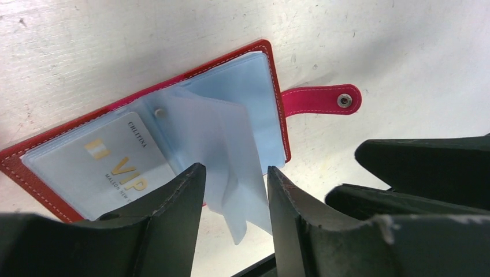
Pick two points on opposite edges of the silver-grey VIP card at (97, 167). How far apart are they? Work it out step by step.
Real size ≈ 6.0 cm
Edge pixels: (53, 189), (153, 141)
Apparent size = √((153 − 53)² + (189 − 141)²) = 111 px
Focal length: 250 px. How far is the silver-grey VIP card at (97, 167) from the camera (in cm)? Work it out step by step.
Distance = focal length × real size ÷ apparent size = 250 × 6.0 ÷ 111 = 13.5 cm
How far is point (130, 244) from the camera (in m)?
0.057
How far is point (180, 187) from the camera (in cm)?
10.4
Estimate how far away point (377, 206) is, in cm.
9.6
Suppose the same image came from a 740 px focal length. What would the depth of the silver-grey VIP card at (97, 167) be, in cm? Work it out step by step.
Distance = focal length × real size ÷ apparent size = 740 × 6.0 ÷ 111 = 40.0 cm
